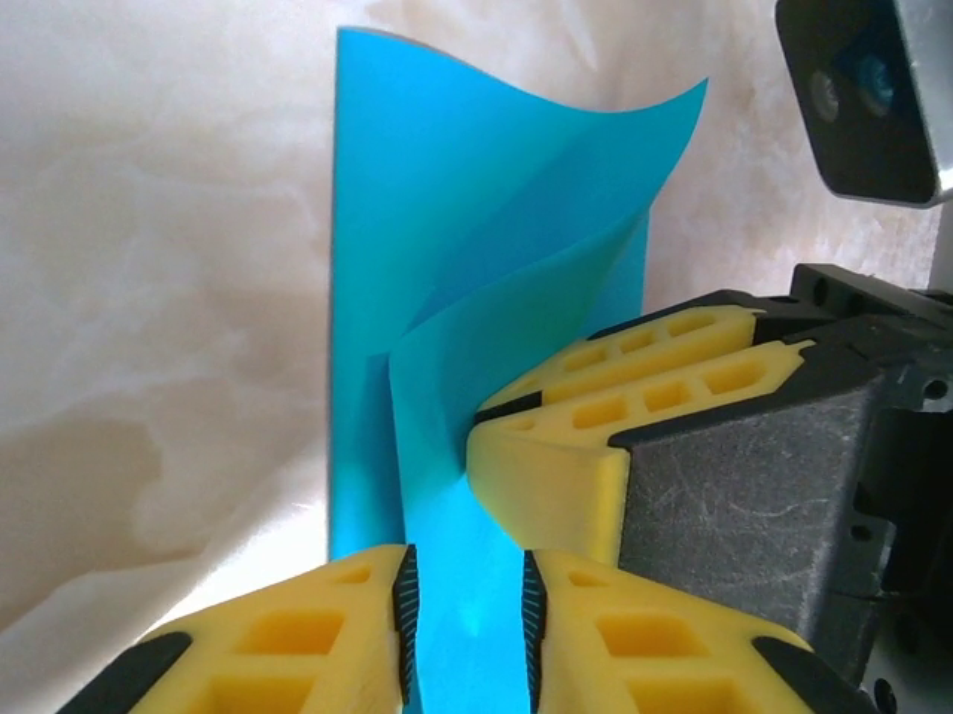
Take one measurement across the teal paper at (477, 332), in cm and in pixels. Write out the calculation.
Physical size ≈ 13.3 cm
Endpoints: (419, 686), (517, 90)
Apparent size = √((517 - 419)² + (686 - 90)²) = 604 px
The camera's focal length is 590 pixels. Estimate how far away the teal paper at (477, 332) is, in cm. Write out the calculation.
Depth = focal length × physical size / apparent size = 590 × 13.3 / 604 = 13.0 cm
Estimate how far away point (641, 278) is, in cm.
16.6
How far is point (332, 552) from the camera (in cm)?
11.2
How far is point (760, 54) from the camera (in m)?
0.195
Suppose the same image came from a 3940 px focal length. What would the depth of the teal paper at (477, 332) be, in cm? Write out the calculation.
Depth = focal length × physical size / apparent size = 3940 × 13.3 / 604 = 86.8 cm
